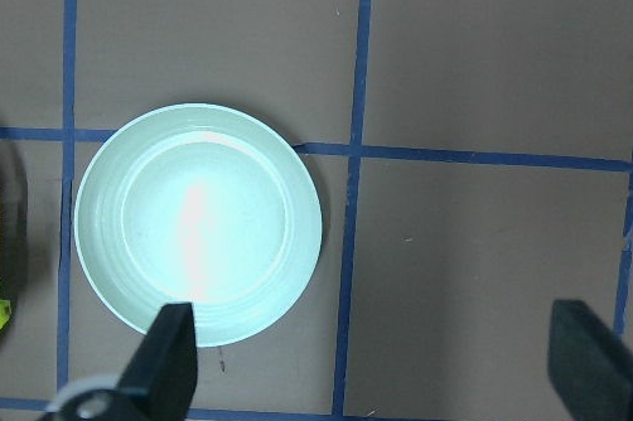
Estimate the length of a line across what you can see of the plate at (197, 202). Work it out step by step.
True span: about 19.8 cm
Edges: (78, 194), (317, 251)
Span in pixels = sqrt((317 - 78)^2 + (251 - 194)^2) = 246 px
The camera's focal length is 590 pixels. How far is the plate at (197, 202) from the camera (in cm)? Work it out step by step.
Depth = focal length * true span / span in pixels = 590 * 19.8 / 246 = 47.5 cm
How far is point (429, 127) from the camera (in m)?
0.497
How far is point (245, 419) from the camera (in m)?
0.518
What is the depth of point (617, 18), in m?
0.491
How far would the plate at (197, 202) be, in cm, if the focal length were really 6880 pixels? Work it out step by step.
Depth = focal length * true span / span in pixels = 6880 * 19.8 / 246 = 553.8 cm
